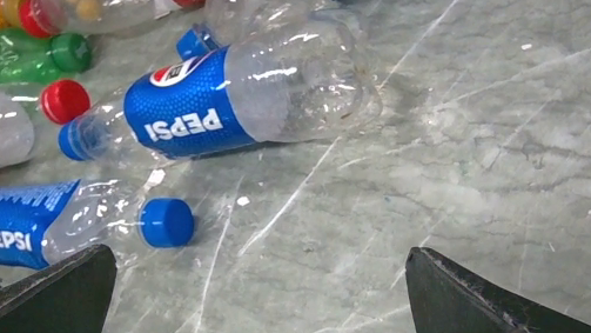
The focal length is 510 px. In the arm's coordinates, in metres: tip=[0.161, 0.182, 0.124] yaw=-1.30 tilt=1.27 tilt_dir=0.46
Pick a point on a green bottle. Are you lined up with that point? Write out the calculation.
Green bottle: at (5, 57)
Where the gripper would land if lowered vertically: (399, 303)
Offset right in the image ≈ -0.304 m
Offset up in the image ≈ 0.217 m
Image right, in the arm's axes = (cos(yaw), sin(yaw)) = (cos(-1.30), sin(-1.30)) = (0.267, -0.964)
Image up, in the arm's axes = (-sin(yaw), cos(yaw)) = (0.964, 0.267)
Move = offset right * image right + offset up * image up = -0.304 * (0.267, -0.964) + 0.217 * (0.964, 0.267) = (0.128, 0.351) m
Target = tip + move = (0.161, 0.182) + (0.128, 0.351) = (0.289, 0.533) m
Distance to move = sqrt(0.128^2 + 0.351^2) = 0.374 m
Lined up (within 0.02 m)? 0.374 >= 0.02, so no
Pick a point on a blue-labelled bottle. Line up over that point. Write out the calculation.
Blue-labelled bottle: at (279, 88)
Where the gripper would land if lowered vertically: (399, 303)
Offset right in the image ≈ -0.038 m
Offset up in the image ≈ 0.105 m
Image right, in the arm's axes = (cos(yaw), sin(yaw)) = (cos(-1.30), sin(-1.30)) = (0.267, -0.964)
Image up, in the arm's axes = (-sin(yaw), cos(yaw)) = (0.964, 0.267)
Move = offset right * image right + offset up * image up = -0.038 * (0.267, -0.964) + 0.105 * (0.964, 0.267) = (0.091, 0.065) m
Target = tip + move = (0.161, 0.182) + (0.091, 0.065) = (0.252, 0.247) m
Distance to move = sqrt(0.091^2 + 0.065^2) = 0.112 m
Lined up to begin with (within 0.02 m)? 0.112 >= 0.02, so no
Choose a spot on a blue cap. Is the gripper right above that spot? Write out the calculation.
Blue cap: at (168, 218)
Where the gripper would land if lowered vertically: (399, 303)
Offset right in the image ≈ -0.126 m
Offset up in the image ≈ 0.055 m
Image right, in the arm's axes = (cos(yaw), sin(yaw)) = (cos(-1.30), sin(-1.30)) = (0.267, -0.964)
Image up, in the arm's axes = (-sin(yaw), cos(yaw)) = (0.964, 0.267)
Move = offset right * image right + offset up * image up = -0.126 * (0.267, -0.964) + 0.055 * (0.964, 0.267) = (0.019, 0.136) m
Target = tip + move = (0.161, 0.182) + (0.019, 0.136) = (0.180, 0.318) m
Distance to move = sqrt(0.019^2 + 0.136^2) = 0.137 m
Lined up (within 0.02 m)? 0.137 >= 0.02, so no
